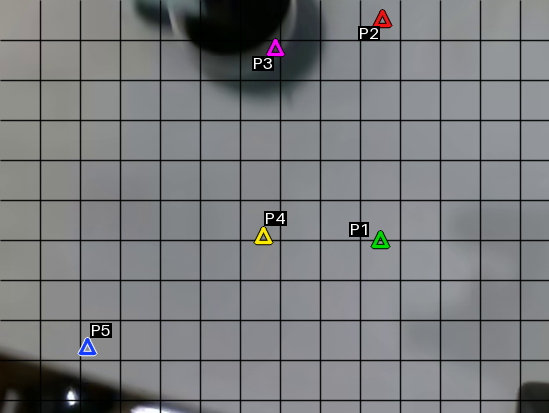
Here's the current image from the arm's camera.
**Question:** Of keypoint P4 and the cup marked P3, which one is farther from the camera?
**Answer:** keypoint P4

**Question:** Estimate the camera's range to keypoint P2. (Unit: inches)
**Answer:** 22.4in

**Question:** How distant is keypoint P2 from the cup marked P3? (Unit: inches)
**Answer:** 4.5in

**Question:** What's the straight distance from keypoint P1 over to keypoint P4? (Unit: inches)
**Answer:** 3.4in

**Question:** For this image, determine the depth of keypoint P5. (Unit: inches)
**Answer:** 23.5in

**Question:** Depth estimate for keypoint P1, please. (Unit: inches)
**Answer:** 21.9in

